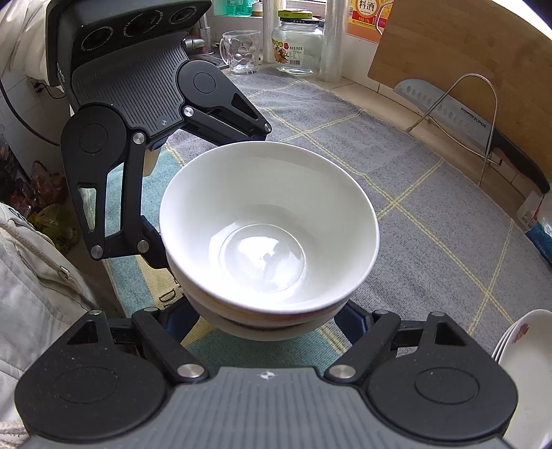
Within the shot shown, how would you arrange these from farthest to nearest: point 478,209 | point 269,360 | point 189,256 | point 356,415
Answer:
point 478,209 > point 269,360 > point 189,256 > point 356,415

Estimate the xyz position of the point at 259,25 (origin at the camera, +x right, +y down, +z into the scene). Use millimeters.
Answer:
(-21, -611, 558)

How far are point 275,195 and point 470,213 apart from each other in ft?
0.896

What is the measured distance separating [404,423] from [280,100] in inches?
17.64

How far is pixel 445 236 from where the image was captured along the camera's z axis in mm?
233

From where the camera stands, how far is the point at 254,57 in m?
0.451

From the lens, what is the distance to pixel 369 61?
16.20 inches

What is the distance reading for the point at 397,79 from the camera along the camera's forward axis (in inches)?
12.81

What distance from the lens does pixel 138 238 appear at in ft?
0.432

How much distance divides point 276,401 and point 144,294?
190mm

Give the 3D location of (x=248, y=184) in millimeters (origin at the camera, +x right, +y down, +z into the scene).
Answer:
(-11, -31, 151)

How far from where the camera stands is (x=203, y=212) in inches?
5.33

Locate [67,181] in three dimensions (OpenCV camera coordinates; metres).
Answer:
(-0.107, -0.030, 0.104)

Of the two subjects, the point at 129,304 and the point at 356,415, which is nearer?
the point at 356,415

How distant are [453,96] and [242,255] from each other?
0.389 m

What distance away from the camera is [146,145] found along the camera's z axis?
0.442ft

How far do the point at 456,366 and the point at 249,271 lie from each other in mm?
110

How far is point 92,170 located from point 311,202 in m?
0.127

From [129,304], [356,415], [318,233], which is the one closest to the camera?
[356,415]

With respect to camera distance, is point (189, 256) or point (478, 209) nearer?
point (189, 256)

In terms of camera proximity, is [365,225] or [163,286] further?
[163,286]

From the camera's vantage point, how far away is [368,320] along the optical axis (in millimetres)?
100

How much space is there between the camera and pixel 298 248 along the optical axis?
0.489ft
